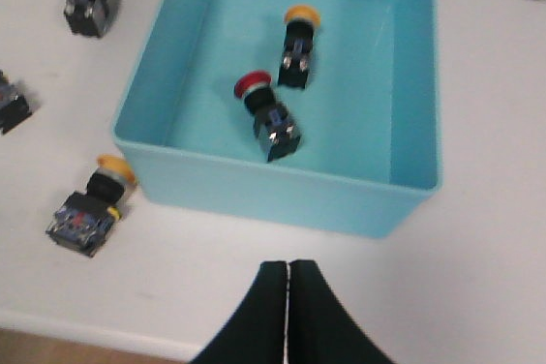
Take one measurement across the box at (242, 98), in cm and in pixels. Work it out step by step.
Actual size ≈ 24.3 cm
Endpoints: (124, 98), (437, 98)
Size in pixels = 437 - 124 = 313 px
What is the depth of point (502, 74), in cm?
55.2
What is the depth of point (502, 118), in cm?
52.0
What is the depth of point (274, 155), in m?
0.45
